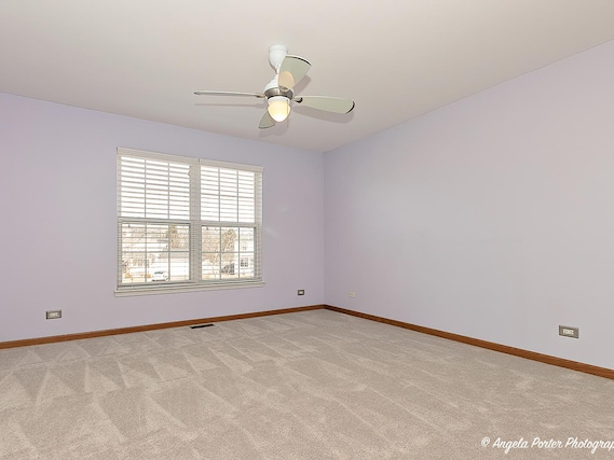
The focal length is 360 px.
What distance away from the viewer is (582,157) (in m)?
3.24

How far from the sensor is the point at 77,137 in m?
4.19

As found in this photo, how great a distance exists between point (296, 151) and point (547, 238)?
3.88m

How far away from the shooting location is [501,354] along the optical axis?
12.0ft

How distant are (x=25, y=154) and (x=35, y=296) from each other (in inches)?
63.3

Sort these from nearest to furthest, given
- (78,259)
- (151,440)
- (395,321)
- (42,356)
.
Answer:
1. (151,440)
2. (42,356)
3. (78,259)
4. (395,321)

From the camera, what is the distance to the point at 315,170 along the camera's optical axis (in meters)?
6.32

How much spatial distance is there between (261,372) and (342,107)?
2357 millimetres

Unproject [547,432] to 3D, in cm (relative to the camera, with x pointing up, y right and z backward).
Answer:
(-119, 141, -215)

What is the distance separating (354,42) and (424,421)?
9.36ft

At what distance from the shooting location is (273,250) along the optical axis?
574cm

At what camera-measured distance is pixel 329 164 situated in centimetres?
627

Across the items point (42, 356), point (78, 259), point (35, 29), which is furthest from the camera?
point (78, 259)

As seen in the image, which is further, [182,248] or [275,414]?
[182,248]

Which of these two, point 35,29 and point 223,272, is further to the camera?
point 223,272

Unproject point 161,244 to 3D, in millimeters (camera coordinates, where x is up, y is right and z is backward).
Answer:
(-191, -1986, -4765)

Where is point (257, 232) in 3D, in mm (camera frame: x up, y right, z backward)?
(-34, -796, -5629)

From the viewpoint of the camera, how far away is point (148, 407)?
2379mm

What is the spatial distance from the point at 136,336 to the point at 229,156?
2798mm

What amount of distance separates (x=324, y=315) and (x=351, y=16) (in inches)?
166

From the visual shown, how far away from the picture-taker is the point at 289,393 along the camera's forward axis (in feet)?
8.69

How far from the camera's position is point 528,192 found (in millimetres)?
3592

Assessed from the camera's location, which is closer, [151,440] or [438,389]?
[151,440]
